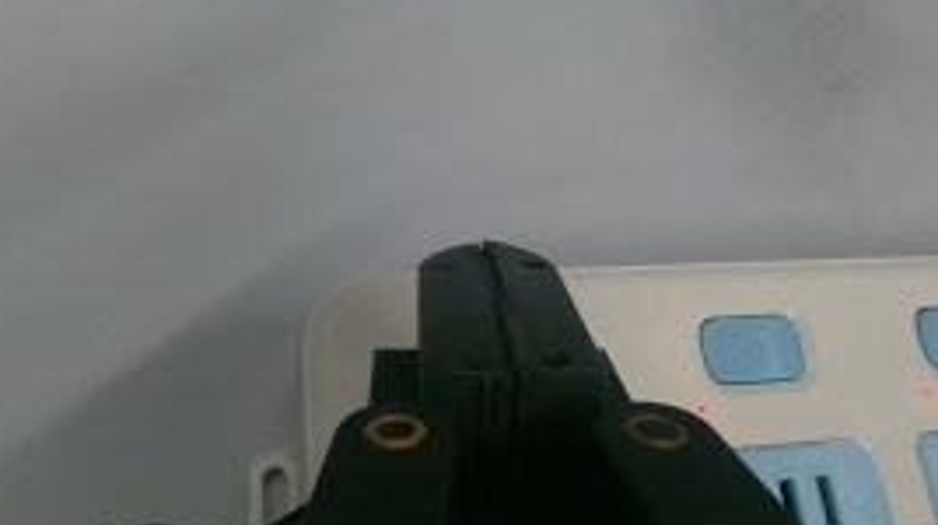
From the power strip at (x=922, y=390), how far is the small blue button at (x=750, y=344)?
Roughly 32 millimeters.
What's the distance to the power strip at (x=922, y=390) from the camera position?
I'd estimate 128 millimeters.
